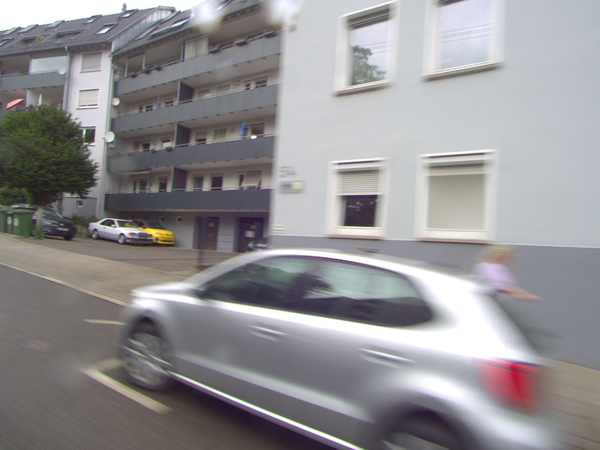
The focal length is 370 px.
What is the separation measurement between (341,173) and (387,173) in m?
1.09

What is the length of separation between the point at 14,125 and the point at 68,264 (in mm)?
16795

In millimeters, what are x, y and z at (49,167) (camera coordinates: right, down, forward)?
(-14311, -3150, 21178)

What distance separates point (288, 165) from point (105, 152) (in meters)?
24.2

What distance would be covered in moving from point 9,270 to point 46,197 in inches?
700

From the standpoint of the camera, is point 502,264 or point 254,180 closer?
point 502,264

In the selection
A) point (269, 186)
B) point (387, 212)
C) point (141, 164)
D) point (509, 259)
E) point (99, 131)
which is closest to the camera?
point (509, 259)

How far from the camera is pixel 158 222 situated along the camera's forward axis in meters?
26.4

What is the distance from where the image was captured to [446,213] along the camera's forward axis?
11.2 metres

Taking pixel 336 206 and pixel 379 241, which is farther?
pixel 336 206

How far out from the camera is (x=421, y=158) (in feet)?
22.2

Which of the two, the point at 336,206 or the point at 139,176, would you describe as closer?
the point at 336,206

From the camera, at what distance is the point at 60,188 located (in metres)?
22.1

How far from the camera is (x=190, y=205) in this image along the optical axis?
22.8m

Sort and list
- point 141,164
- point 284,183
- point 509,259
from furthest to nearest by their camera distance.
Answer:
point 141,164 → point 284,183 → point 509,259

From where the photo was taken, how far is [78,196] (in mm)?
24124

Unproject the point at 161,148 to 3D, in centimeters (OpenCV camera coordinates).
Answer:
(-1005, -535, 2705)

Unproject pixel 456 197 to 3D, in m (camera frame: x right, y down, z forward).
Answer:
(4.67, -0.79, 11.10)

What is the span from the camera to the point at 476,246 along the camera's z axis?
20.2 ft

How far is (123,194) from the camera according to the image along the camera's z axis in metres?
28.8

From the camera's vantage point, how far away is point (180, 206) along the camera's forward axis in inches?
919

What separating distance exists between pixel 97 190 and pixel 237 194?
13.1 metres

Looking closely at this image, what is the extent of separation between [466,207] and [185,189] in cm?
1719
